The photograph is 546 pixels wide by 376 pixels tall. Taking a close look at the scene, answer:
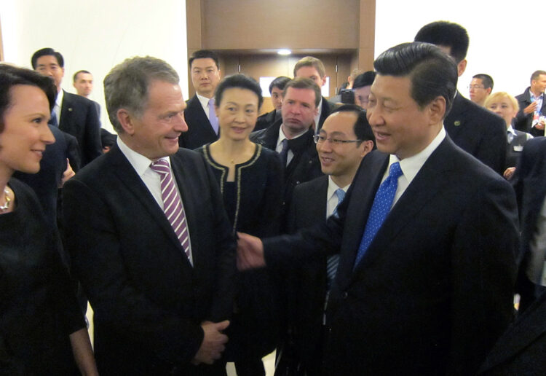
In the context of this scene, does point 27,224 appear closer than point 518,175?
Yes

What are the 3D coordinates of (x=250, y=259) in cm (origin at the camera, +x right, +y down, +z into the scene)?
(-10, 30, 188)

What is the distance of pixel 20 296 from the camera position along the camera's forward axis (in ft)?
4.38

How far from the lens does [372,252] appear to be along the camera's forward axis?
1444mm

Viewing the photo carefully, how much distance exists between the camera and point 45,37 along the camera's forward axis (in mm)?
6570

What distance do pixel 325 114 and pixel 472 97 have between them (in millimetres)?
3786

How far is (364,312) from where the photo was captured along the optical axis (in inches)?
58.7

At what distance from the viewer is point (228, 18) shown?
725cm

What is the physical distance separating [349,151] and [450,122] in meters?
0.63

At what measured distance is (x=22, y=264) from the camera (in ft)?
4.43

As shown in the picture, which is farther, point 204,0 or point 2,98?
point 204,0

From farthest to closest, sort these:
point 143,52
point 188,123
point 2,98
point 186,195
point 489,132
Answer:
1. point 143,52
2. point 188,123
3. point 489,132
4. point 186,195
5. point 2,98

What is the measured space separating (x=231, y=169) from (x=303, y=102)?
815 mm

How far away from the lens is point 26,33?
658cm

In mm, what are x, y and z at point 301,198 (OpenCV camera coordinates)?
(138, 52, 2186)

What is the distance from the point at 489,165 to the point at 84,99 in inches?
131

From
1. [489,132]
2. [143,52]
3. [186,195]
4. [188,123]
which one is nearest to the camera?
[186,195]

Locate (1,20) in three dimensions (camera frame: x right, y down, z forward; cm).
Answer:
(-393, -242, 641)

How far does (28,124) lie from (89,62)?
5847 mm

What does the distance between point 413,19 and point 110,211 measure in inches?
262

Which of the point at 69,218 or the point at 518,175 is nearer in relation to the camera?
the point at 69,218

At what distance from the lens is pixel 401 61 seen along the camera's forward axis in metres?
1.42

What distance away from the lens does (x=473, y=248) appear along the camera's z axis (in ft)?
4.22
